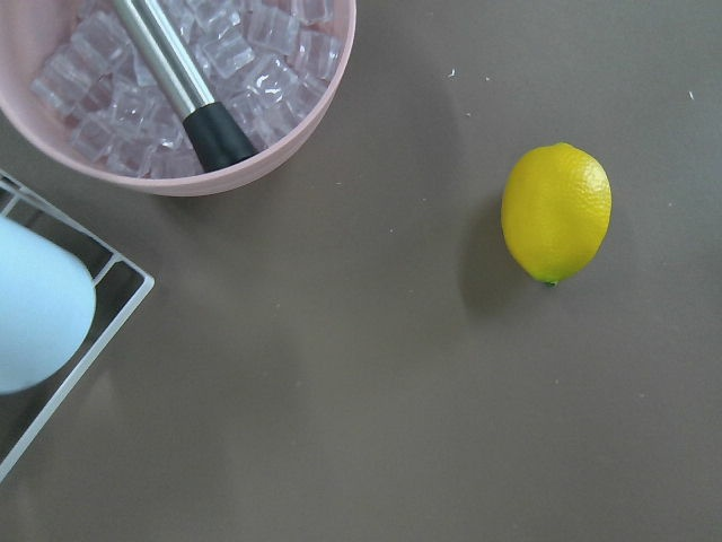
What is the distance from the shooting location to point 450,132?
1.133 ft

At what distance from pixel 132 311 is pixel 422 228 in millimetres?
184

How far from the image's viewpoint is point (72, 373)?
12.05 inches

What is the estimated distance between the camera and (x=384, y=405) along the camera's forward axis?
315 millimetres

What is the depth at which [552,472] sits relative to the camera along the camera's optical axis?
0.314 metres

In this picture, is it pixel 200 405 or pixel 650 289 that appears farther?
pixel 650 289

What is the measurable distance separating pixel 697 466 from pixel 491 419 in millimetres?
131

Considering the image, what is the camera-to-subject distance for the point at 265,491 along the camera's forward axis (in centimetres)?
30.3

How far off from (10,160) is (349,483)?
288 mm

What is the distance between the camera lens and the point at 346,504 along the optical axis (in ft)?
0.997

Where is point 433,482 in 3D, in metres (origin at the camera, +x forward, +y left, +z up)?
(0.309, -0.042, -0.123)

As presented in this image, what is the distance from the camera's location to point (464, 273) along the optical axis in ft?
1.084

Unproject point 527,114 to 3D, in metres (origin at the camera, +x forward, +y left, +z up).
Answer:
(0.351, -0.111, 0.106)

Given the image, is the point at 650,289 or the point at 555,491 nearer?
the point at 555,491

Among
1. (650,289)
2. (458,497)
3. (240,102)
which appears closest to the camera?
(240,102)

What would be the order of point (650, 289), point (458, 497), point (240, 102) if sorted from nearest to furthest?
point (240, 102) < point (458, 497) < point (650, 289)

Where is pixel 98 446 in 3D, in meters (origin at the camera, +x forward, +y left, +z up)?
(0.302, 0.151, -0.099)

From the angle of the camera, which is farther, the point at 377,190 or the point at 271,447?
the point at 377,190

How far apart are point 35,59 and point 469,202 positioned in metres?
0.265

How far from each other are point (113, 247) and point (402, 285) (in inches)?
7.04

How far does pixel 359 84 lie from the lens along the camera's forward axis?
34.8cm

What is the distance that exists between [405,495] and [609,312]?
0.557 ft

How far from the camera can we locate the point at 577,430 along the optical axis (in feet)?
1.045
